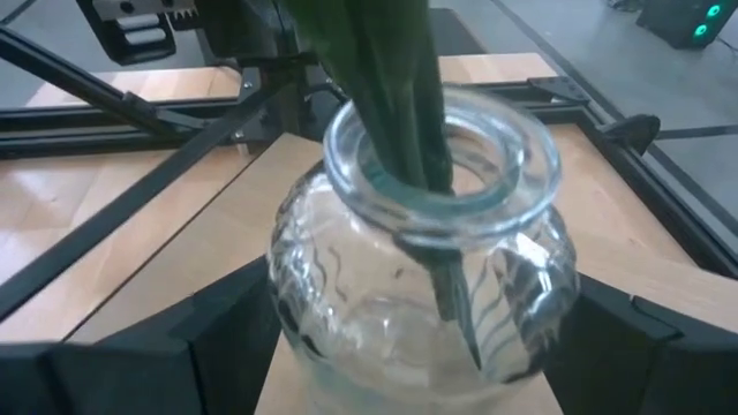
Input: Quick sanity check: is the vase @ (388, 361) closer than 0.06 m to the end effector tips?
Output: yes
